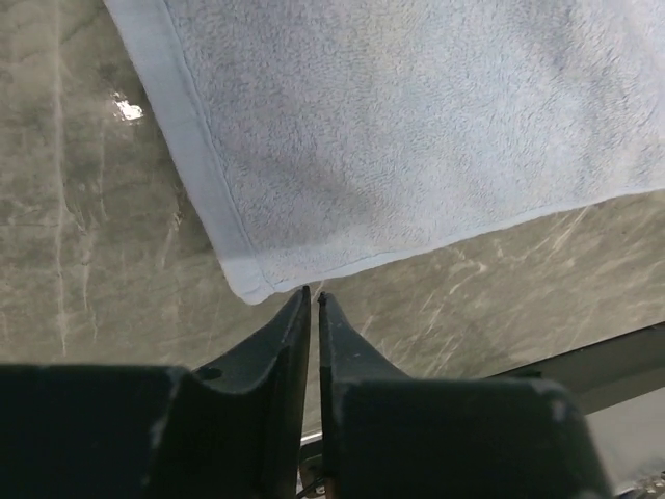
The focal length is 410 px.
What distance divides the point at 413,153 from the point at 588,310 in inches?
8.10

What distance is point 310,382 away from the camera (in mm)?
70

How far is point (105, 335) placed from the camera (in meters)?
0.174

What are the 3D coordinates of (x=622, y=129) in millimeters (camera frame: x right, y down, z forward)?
(135, -57, 187)

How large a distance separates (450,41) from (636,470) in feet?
2.471

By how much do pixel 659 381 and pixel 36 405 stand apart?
1.706 feet

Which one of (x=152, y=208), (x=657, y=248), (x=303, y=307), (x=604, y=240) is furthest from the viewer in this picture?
(x=657, y=248)

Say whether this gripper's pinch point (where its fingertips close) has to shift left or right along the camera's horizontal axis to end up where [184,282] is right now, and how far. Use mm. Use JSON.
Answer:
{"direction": "left", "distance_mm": 55}

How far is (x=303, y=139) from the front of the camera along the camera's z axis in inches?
5.73

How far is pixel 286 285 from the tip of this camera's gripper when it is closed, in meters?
0.039

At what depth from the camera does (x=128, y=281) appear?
161 millimetres

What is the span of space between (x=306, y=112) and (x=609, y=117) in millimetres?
139

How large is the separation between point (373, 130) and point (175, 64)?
0.231ft

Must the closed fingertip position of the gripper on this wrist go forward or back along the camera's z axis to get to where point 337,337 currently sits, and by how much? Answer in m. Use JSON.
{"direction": "back", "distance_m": 0.051}

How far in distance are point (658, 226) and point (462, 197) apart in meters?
0.151

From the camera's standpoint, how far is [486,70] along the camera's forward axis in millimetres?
149

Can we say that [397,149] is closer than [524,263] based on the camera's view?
Yes

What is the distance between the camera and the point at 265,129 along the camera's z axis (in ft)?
0.456

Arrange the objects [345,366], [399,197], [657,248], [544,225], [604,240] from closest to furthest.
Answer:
[345,366]
[399,197]
[544,225]
[604,240]
[657,248]

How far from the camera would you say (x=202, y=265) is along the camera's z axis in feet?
0.546

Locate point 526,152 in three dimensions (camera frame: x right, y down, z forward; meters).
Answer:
(0.086, -0.044, 0.179)

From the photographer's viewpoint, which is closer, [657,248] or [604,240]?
[604,240]

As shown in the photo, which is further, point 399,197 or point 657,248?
point 657,248

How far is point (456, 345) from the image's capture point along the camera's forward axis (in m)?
0.260

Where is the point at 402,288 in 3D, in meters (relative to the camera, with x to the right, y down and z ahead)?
(0.037, 0.019, 0.211)

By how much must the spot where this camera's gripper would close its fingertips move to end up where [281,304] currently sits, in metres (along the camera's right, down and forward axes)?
(-0.018, 0.007, 0.043)

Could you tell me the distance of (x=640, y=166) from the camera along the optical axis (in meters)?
0.206
